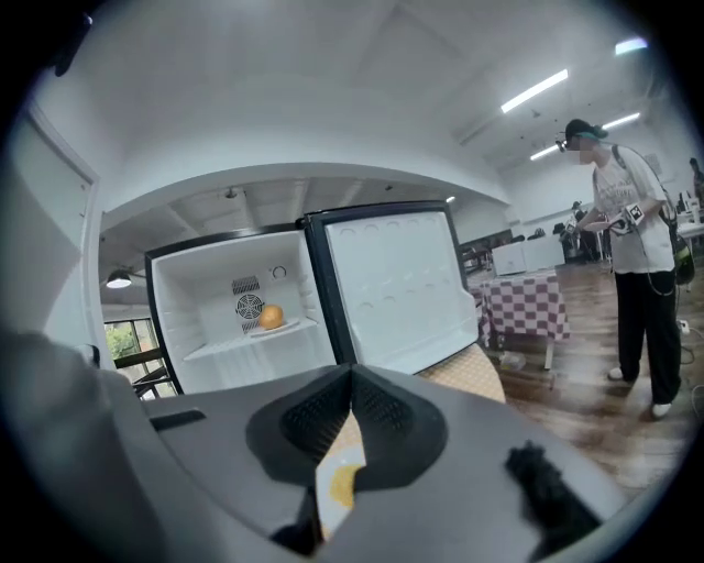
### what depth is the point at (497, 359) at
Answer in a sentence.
From the lens, the point at (497, 359) is about 1124 millimeters away.

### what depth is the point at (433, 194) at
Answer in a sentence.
From the lens, the point at (433, 194) is about 4264 millimeters away.

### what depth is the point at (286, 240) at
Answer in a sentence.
From the lens, the point at (286, 240) is about 396 millimeters away.

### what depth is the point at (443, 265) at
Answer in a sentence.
From the lens, the point at (443, 265) is about 418 millimeters away.

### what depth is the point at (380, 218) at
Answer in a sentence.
From the lens, the point at (380, 218) is about 390 millimeters away.

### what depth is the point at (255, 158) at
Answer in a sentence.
From the lens, the point at (255, 158) is about 1045 millimeters away.

